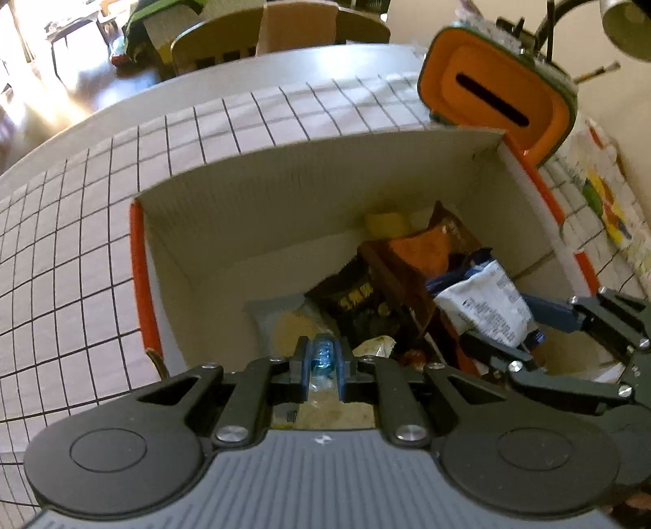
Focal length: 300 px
Of the point at x=154, y=165 and the point at x=67, y=342, the lower depth value goes to the point at x=67, y=342.
In this image, the depth of the point at x=211, y=162 is roughly 148 millimeters.
The point at x=439, y=263 sits 186 millimeters from the camera.
Between the point at x=311, y=318 and the point at x=173, y=320, the object deeper in the scene is the point at x=311, y=318.
In this image, the depth of the point at x=92, y=382 is roughly 189 millimeters.
